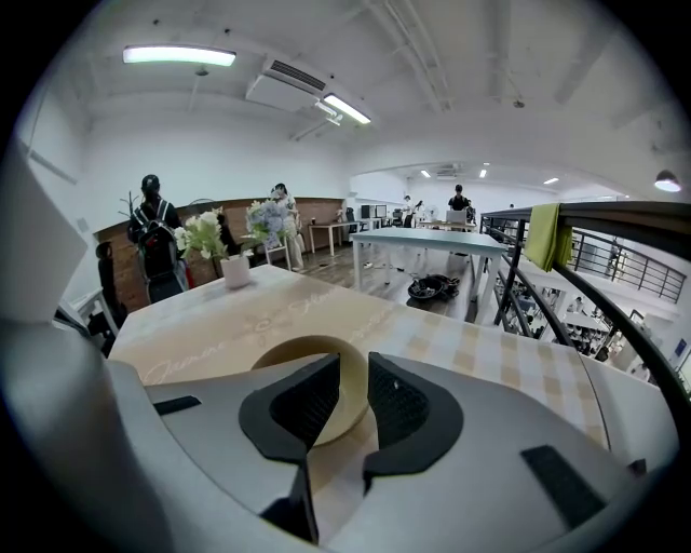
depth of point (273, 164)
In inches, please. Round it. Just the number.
105
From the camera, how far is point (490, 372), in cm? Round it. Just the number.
15
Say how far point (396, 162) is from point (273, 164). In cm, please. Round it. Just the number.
275
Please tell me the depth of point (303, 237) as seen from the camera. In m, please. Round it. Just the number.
3.85
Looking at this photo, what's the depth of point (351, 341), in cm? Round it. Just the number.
24
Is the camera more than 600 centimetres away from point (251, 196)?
Nope.
